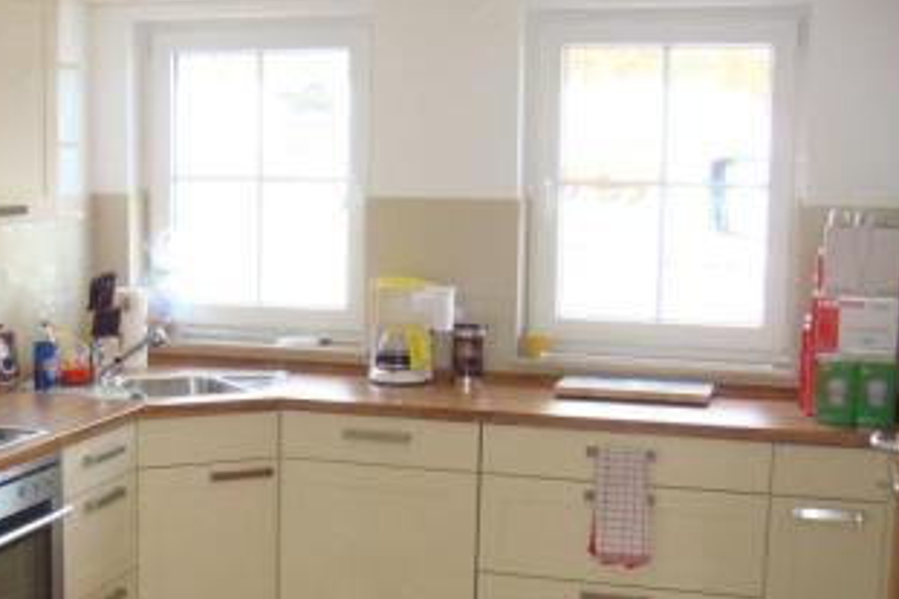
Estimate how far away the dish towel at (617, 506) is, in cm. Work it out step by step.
Opposite edges: (623, 444), (619, 568)
Physical span ≈ 31.7 cm
Apparent span = √((623 − 619)² + (568 − 444)²) = 124 px
Focal length ≈ 1580 px
Depth = focal length × physical span ÷ apparent span = 1580 × 31.7 ÷ 124 = 403.9 cm
